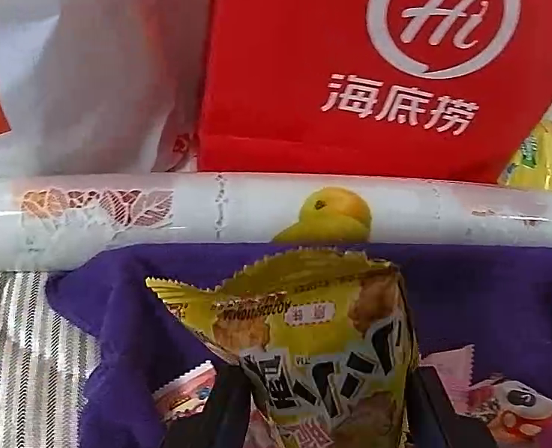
Prompt: Which is farther out, the spot at pixel (67, 140) or the spot at pixel (225, 337)?
[1] the spot at pixel (225, 337)
[2] the spot at pixel (67, 140)
Response: [2] the spot at pixel (67, 140)

Prompt: How far does the camera sit from the spot at pixel (29, 309)?
[1] 35.5 centimetres
[2] 14.1 centimetres
[3] 22.4 centimetres
Response: [3] 22.4 centimetres

Prompt: Which is farther out, the spot at pixel (296, 240) or the spot at pixel (336, 6)?
[1] the spot at pixel (296, 240)
[2] the spot at pixel (336, 6)
Response: [1] the spot at pixel (296, 240)

Prompt: I'd like the distance from the camera to the spot at pixel (214, 239).
[1] 22.8 centimetres
[2] 37.7 centimetres
[3] 62.3 centimetres
[4] 13.8 centimetres
Response: [1] 22.8 centimetres

Prompt: What's the camera depth reading for the spot at pixel (405, 37)?
[1] 22.0 centimetres
[2] 42.9 centimetres
Response: [1] 22.0 centimetres

Prompt: Give me the direct distance from the spot at pixel (225, 337) to the spot at pixel (214, 239).
[1] 51.8 centimetres
[2] 25.8 centimetres
[3] 6.4 centimetres
[4] 12.8 centimetres
Response: [4] 12.8 centimetres

